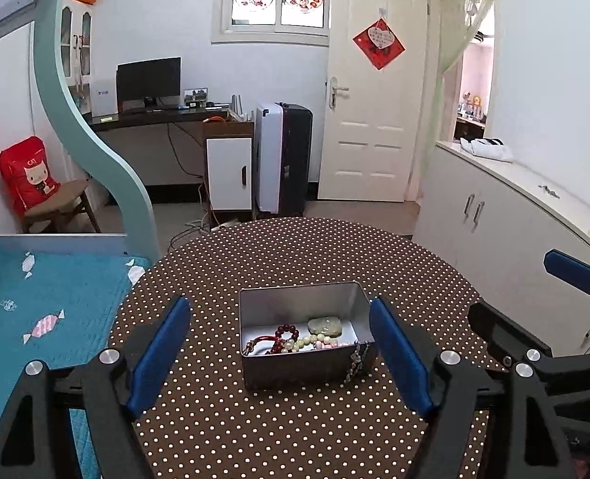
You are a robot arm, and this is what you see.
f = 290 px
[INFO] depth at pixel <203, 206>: 86.6 in
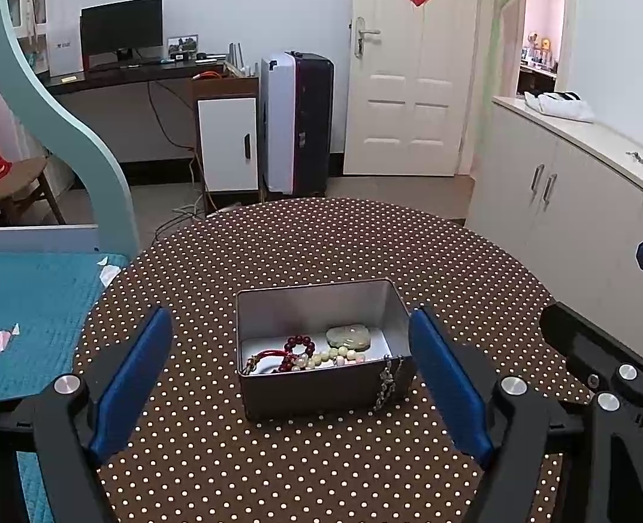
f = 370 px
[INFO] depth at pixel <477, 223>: 57.8 in
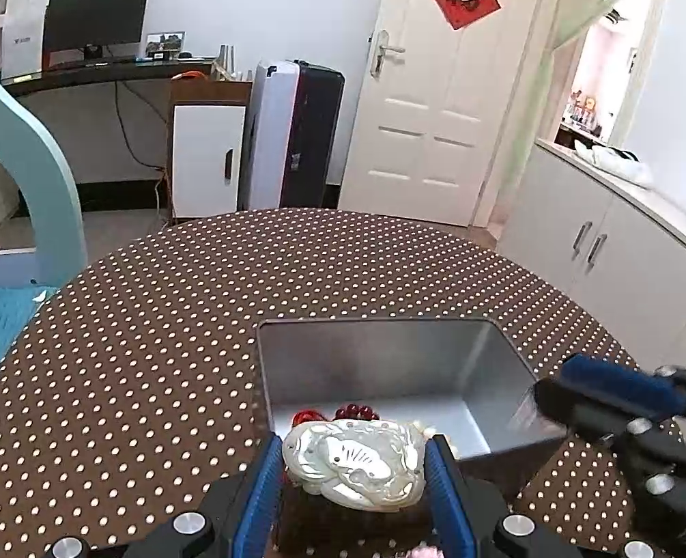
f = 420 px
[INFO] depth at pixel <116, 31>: 58.5 in
